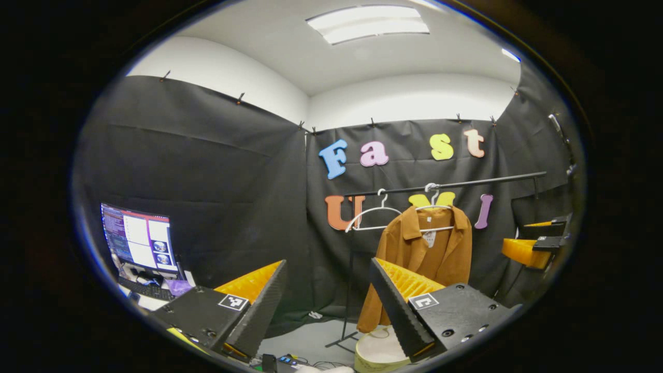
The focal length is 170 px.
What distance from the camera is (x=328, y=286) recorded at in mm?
1145

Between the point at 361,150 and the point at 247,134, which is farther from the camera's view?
the point at 361,150

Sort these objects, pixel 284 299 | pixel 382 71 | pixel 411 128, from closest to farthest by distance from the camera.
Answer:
pixel 284 299 → pixel 411 128 → pixel 382 71

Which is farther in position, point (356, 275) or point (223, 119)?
point (356, 275)

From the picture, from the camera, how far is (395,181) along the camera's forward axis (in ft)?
3.650

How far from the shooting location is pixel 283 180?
115.5 cm

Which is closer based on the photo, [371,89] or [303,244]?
[303,244]

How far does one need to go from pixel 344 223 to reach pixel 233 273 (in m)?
0.856

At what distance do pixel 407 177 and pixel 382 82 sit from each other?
5.685 feet

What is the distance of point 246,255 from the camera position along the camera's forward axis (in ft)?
2.746

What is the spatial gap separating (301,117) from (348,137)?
1.095m

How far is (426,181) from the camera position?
101.9 centimetres

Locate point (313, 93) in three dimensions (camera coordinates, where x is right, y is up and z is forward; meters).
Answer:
(-0.277, 1.740, 2.209)

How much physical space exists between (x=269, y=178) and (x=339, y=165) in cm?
55.0

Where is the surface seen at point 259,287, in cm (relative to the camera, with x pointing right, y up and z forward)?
(-5.3, -8.1, 9.4)

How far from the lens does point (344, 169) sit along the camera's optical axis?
4.168ft

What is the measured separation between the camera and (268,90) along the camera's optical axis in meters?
1.576

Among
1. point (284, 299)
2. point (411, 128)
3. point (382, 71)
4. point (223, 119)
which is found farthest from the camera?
point (382, 71)

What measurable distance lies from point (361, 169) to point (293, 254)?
88.4 cm

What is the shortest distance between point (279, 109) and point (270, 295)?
82.81 inches

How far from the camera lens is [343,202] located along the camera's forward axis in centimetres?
121.7

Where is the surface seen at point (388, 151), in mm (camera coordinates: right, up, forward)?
(441, 331, 1170)

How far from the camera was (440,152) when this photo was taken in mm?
1000
